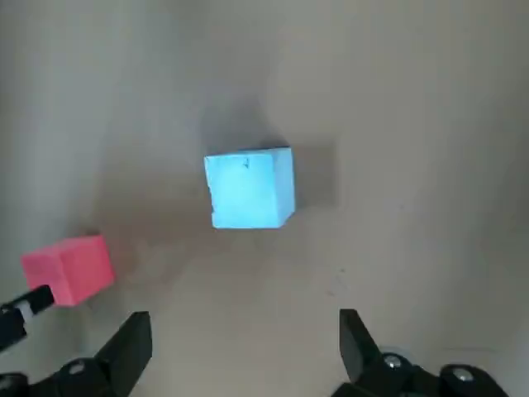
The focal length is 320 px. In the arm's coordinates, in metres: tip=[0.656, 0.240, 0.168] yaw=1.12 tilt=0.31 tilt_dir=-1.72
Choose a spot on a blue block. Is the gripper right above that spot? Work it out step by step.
Blue block: at (250, 184)
Where the gripper would land: (307, 222)
Error right in the image ≈ -0.035 m
Error up in the image ≈ 0.045 m
Image right, in the arm's axes = (cos(yaw), sin(yaw)) = (cos(1.12), sin(1.12)) = (0.436, 0.900)
Image up, in the arm's axes = (-sin(yaw), cos(yaw)) = (-0.900, 0.436)
Move = error right × image right + error up × image up = -0.035 × (0.436, 0.900) + 0.045 × (-0.900, 0.436) = (-0.056, -0.012) m
Target = tip + move = (0.656, 0.240) + (-0.056, -0.012) = (0.600, 0.228) m
Distance to move = √((-0.056)² + (-0.012)²) = 0.057 m
Lined up (within 0.02 m)? 0.057 ≥ 0.02, so no
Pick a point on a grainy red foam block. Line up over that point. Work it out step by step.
Grainy red foam block: at (74, 266)
Where the gripper would land: (307, 222)
Error right in the image ≈ -0.248 m
Error up in the image ≈ -0.058 m
Image right, in the arm's axes = (cos(yaw), sin(yaw)) = (cos(1.12), sin(1.12)) = (0.436, 0.900)
Image up, in the arm's axes = (-sin(yaw), cos(yaw)) = (-0.900, 0.436)
Move = error right × image right + error up × image up = -0.248 × (0.436, 0.900) + (-0.058) × (-0.900, 0.436) = (-0.056, -0.248) m
Target = tip + move = (0.656, 0.240) + (-0.056, -0.248) = (0.600, -0.008) m
Distance to move = √((-0.056)² + (-0.248)²) = 0.254 m
Lined up to begin with (within 0.02 m)? 0.254 ≥ 0.02, so no
